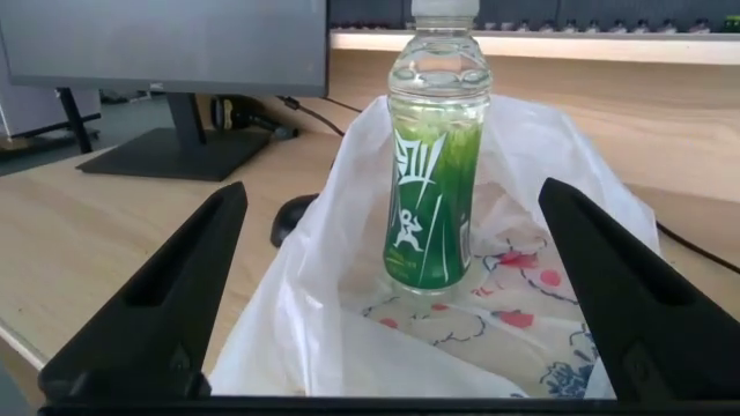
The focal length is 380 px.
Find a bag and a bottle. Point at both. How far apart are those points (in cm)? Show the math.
Bag: at (330, 339), depth ≈ 21.2 cm
Bottle: at (441, 79), depth ≈ 22.2 cm
Gap across the image ≈ 16.1 cm
Depth gap = 22.2 − 21.2 = 1.0 cm
Total distance = √(gap across the image² + depth gap²) = √(16.1² + 1.0²) = 16.1 cm
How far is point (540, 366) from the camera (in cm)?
24.3
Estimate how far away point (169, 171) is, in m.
0.520
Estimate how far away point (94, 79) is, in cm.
53.7
